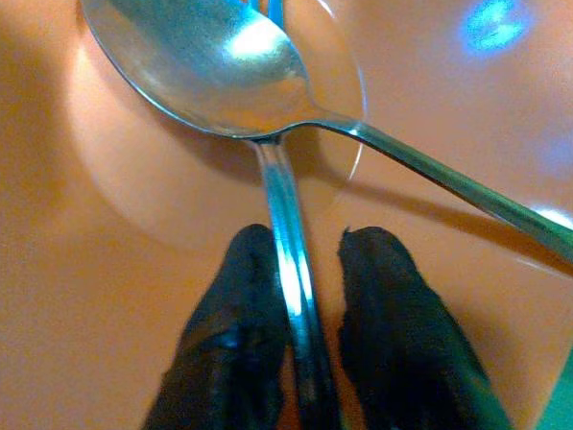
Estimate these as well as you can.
Q: How much distance separates the camera from the fork @ (280, 193), in millimeters? A rough figure will do.
A: It's about 96 millimeters away.
Q: Which of these is closer to the viewer: the spot at pixel (501, 216) or the spot at pixel (224, 326)?
A: The spot at pixel (224, 326) is closest.
Q: The spot at pixel (119, 35) closer than 65 millimeters to the lens?
A: no
Q: Find the distance between the spot at pixel (491, 267) and the camera. Measure in millimeters. A rough figure will do.
A: About 101 millimeters.
